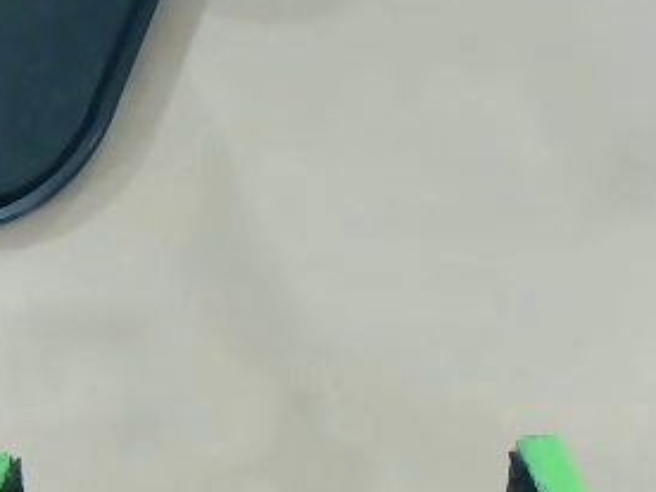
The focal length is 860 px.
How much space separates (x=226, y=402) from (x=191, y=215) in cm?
6.5

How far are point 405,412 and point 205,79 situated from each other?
0.445 ft

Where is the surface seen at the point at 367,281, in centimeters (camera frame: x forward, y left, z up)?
(28.5, -1.3, -1.2)

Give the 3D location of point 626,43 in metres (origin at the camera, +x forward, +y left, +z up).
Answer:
(0.293, -0.108, 0.072)

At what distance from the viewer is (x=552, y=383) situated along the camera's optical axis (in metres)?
0.27

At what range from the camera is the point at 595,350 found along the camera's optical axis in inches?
10.80

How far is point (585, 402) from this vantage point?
0.890 feet

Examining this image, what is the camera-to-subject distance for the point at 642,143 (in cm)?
28.6

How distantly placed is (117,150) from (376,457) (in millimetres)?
140

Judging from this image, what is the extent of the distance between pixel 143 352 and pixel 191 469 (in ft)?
0.14

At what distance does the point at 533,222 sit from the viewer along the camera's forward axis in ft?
0.93

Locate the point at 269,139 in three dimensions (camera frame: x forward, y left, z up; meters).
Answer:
(0.296, 0.020, 0.037)

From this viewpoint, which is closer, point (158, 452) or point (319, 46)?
point (158, 452)

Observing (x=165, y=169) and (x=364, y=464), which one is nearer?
(x=364, y=464)

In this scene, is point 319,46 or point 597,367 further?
point 319,46

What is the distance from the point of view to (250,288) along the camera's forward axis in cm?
28.7

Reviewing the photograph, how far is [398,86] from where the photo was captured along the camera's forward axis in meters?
0.30

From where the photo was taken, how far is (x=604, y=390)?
271 mm

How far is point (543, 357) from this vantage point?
0.28 metres

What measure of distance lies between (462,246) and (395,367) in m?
0.05

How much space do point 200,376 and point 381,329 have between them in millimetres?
62
